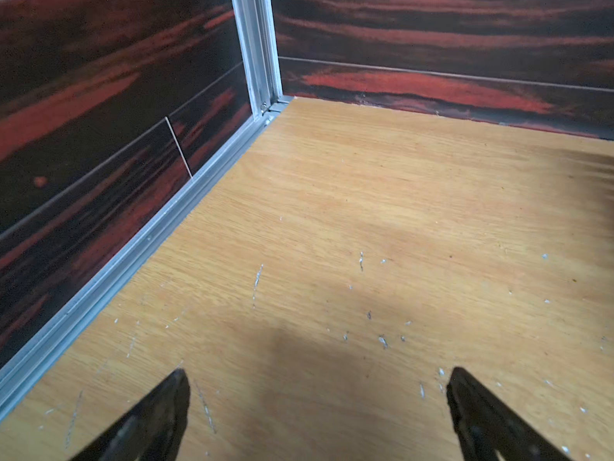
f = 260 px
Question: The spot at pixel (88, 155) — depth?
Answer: 233 mm

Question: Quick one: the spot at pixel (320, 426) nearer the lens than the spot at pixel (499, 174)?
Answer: yes

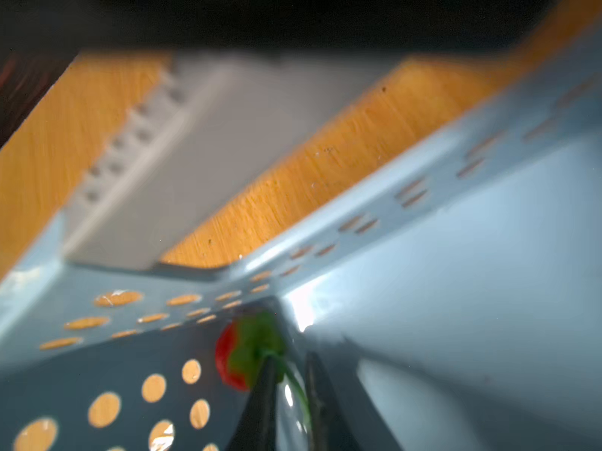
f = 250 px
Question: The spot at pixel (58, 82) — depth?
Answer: 308 mm

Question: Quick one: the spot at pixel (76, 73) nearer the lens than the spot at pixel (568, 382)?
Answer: no

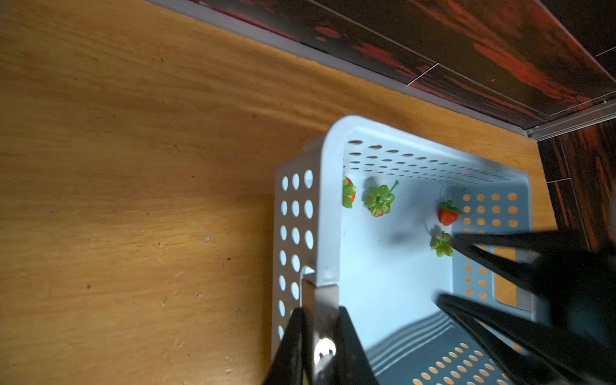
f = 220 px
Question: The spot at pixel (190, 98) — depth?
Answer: 199 mm

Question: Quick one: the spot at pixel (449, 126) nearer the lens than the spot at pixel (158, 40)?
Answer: no

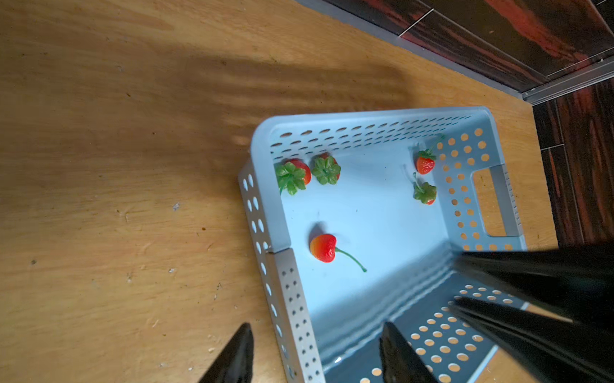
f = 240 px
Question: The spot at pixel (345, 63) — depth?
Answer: 295 mm

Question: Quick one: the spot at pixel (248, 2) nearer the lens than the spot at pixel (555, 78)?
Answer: yes

